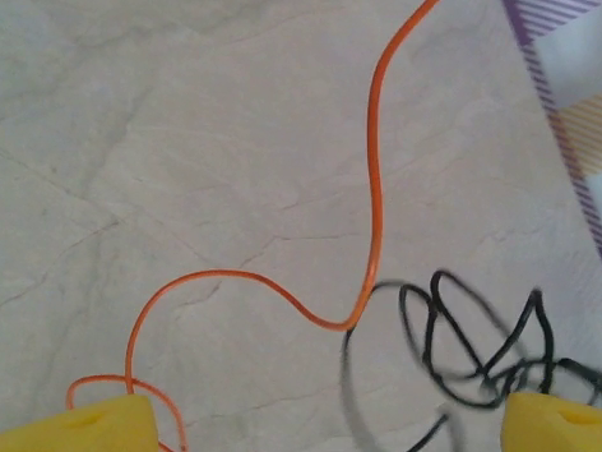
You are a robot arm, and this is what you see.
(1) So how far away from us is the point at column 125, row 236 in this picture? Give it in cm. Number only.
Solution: 21.9
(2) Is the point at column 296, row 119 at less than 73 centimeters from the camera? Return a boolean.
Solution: True
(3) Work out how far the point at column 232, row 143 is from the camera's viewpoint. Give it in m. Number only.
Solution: 0.265
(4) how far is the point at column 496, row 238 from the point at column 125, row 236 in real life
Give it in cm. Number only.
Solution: 30.1
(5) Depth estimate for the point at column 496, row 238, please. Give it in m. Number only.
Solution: 0.405
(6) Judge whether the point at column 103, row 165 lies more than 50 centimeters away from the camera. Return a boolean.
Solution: False
